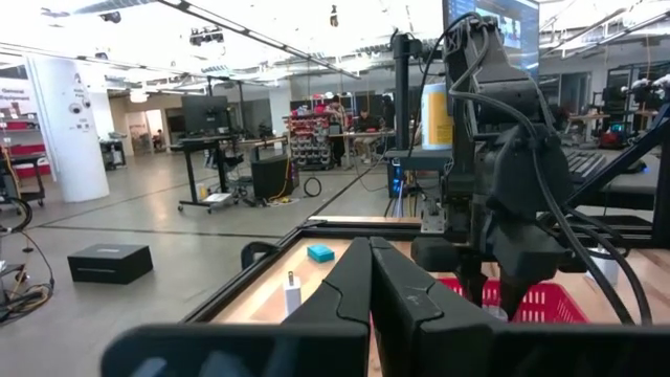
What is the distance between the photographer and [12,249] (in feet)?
10.50

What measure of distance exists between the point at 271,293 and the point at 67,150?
5.30m

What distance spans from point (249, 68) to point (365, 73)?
1.78 metres

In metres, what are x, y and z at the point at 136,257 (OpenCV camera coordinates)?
(-1.558, 0.507, 2.603)

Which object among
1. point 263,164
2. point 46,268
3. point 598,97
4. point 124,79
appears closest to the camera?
point 46,268

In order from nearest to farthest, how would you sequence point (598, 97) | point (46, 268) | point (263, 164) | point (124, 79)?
point (46, 268), point (263, 164), point (598, 97), point (124, 79)

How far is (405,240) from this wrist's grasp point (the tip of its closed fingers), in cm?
65.9

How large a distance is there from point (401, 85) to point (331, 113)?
161.26 inches

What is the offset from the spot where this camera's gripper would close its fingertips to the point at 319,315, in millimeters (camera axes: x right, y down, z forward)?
(-13, 3, -50)

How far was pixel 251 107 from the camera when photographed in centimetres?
532.5

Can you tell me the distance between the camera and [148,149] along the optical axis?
5.48 meters

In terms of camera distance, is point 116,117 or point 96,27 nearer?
point 96,27

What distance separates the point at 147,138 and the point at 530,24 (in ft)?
18.54

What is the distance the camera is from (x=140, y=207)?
4545 millimetres

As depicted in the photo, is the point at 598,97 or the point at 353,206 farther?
the point at 598,97

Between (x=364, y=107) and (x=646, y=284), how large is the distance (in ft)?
16.22

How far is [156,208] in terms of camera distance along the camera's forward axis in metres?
4.43

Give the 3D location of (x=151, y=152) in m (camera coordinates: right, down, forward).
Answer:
(-3.068, -0.644, 5.536)

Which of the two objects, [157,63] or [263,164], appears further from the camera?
[157,63]

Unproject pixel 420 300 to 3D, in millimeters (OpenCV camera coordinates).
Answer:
(16, 21, 66)

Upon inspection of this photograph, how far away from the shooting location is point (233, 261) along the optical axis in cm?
271.6

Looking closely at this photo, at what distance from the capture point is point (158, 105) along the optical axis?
5335 millimetres

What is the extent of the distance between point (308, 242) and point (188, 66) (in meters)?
5.18

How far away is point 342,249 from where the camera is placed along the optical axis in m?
0.73

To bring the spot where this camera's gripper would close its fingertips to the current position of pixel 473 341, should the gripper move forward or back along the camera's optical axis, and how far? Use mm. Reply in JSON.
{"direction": "back", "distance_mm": 69}

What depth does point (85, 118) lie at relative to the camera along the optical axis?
4579mm

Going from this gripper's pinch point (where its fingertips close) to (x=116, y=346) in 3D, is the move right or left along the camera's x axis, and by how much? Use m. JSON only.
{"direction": "left", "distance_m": 0.033}
